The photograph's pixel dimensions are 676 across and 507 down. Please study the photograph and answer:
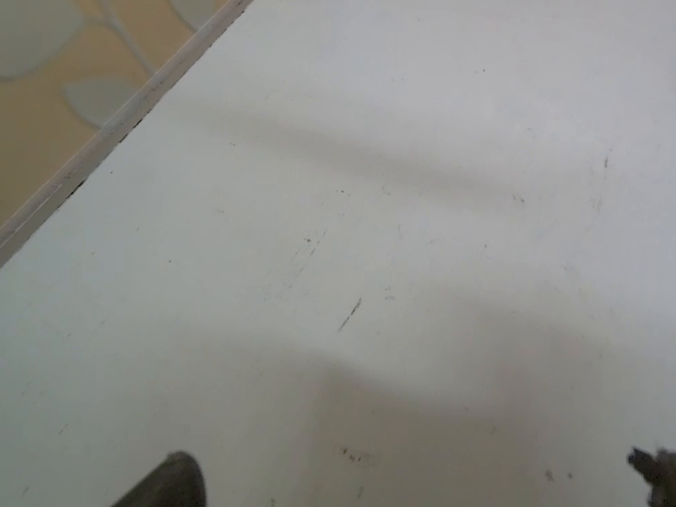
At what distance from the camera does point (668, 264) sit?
0.153 meters

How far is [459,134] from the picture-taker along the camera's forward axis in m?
0.206

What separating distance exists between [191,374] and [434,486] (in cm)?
9.1

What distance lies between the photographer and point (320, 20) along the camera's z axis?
270 millimetres

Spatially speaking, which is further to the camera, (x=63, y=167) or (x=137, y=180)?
(x=63, y=167)

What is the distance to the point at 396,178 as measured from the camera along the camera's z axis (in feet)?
0.658

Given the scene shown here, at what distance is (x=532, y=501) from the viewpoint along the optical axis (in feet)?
0.430

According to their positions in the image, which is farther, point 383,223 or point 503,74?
point 503,74

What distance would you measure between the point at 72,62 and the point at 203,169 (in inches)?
5.19

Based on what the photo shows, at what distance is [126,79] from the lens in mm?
325

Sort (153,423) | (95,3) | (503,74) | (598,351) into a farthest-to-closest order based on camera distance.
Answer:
(95,3)
(503,74)
(153,423)
(598,351)

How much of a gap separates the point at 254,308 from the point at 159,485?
0.094 meters

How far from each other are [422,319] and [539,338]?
0.139ft

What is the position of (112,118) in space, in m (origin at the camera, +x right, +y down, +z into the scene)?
(-0.142, -0.084, 0.327)

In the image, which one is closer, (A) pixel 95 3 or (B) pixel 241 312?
(B) pixel 241 312

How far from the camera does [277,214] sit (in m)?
0.204

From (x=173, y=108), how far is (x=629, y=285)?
230 millimetres

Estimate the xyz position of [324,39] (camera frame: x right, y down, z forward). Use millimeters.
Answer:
(-6, -116, 260)

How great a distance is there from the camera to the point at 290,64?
25.4cm

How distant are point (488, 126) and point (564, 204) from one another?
0.174 ft

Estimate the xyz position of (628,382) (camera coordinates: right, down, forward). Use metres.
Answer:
(0.097, 0.041, 0.138)

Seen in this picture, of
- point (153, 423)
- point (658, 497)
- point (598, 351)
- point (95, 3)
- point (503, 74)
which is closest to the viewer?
point (658, 497)

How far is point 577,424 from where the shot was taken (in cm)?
13.7
